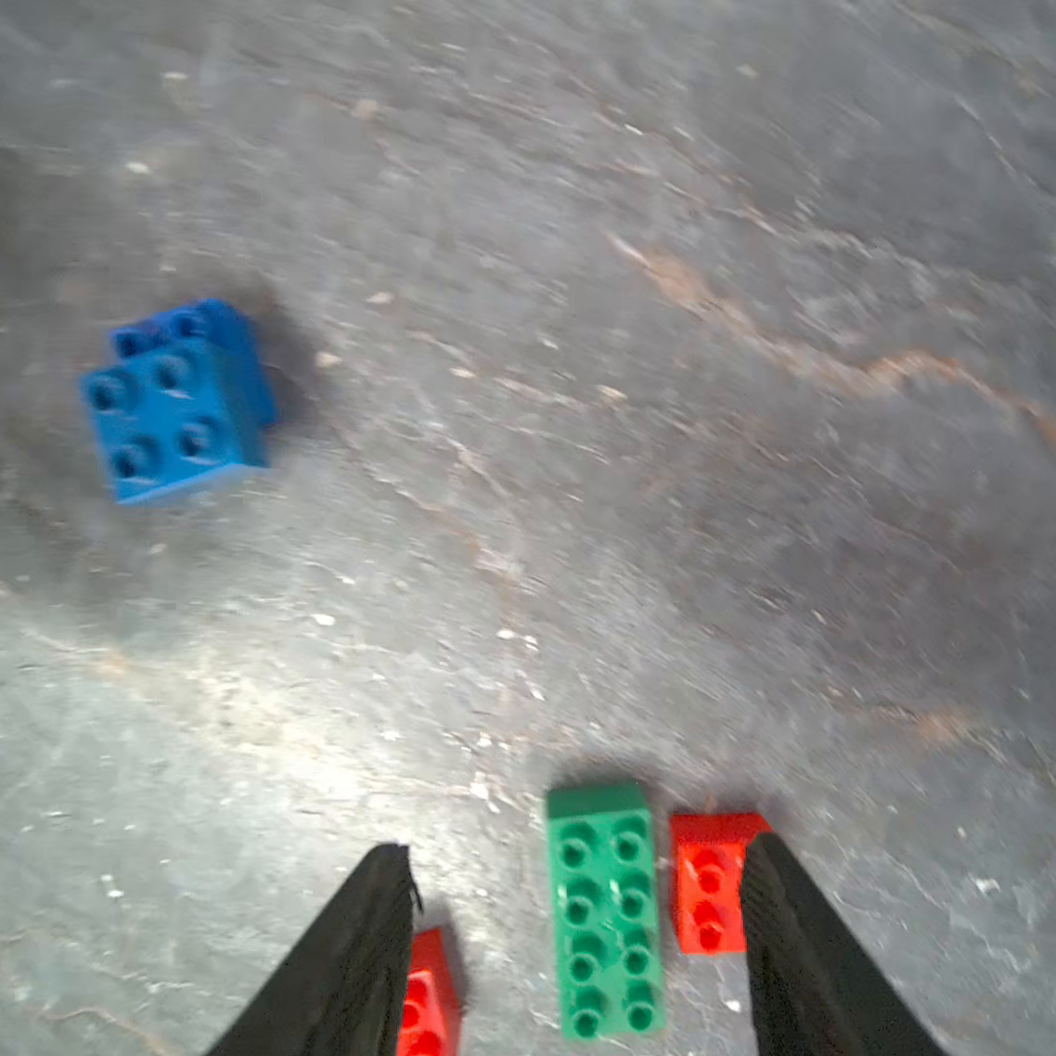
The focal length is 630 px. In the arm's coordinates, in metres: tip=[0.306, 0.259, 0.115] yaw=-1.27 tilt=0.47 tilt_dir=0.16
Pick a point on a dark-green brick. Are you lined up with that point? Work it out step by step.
Dark-green brick: at (603, 910)
Going straight down, the gripper lands at: (549, 708)
Offset right in the picture ≈ 0.016 m
Offset up in the picture ≈ -0.053 m
Picture right, in the arm's axes = (cos(yaw), sin(yaw)) = (cos(-1.27), sin(-1.27)) = (0.296, -0.955)
Picture up, in the arm's axes = (-sin(yaw), cos(yaw)) = (0.955, 0.296)
Move = offset right * picture right + offset up * picture up = 0.016 * (0.296, -0.955) + (-0.053) * (0.955, 0.296) = (-0.046, -0.031) m
Target = tip + move = (0.306, 0.259) + (-0.046, -0.031) = (0.260, 0.228) m
Distance to move = sqrt((-0.046)^2 + (-0.031)^2) = 0.055 m
Lined up (within 0.02 m)? 0.055 >= 0.02, so no
